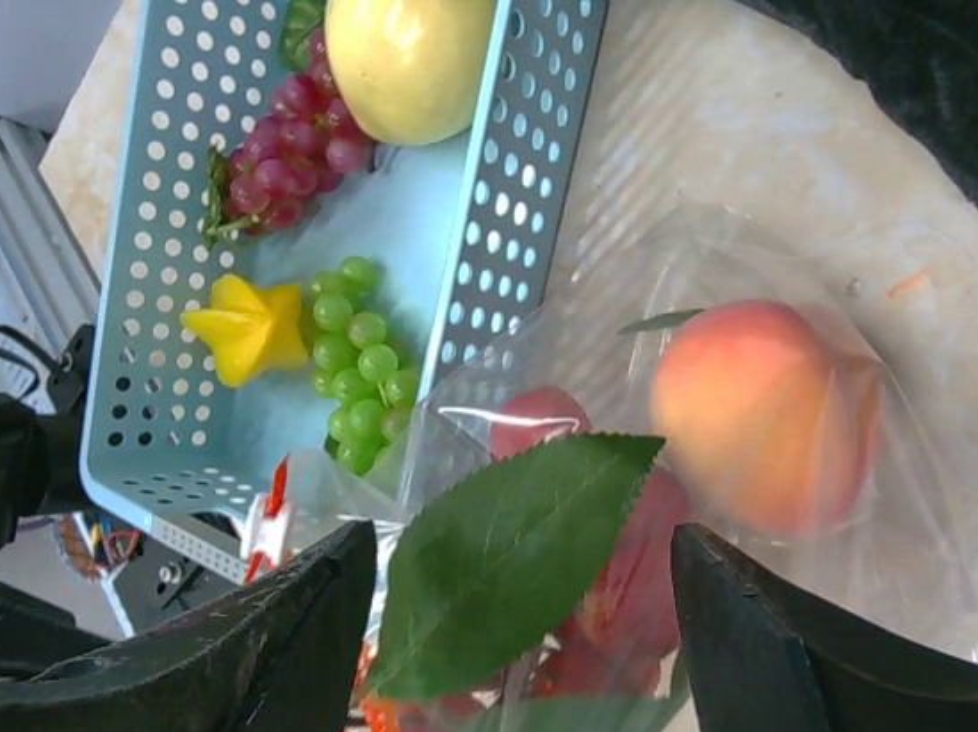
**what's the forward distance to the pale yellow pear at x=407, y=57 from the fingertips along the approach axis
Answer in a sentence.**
The forward distance from the fingertips along the approach axis to the pale yellow pear at x=407, y=57 is 21.1 centimeters.

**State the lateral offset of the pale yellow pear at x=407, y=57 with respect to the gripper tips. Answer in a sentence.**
The arm's lateral step to align the jaws with the pale yellow pear at x=407, y=57 is 5.0 centimeters to the left.

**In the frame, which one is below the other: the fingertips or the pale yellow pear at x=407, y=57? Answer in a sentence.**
In the frame, the fingertips are below the pale yellow pear at x=407, y=57.

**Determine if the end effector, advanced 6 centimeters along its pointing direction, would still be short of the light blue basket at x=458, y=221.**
yes

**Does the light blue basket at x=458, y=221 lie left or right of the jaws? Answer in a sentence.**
The light blue basket at x=458, y=221 is positioned to the gripper's left.

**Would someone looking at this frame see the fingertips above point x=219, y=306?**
No.

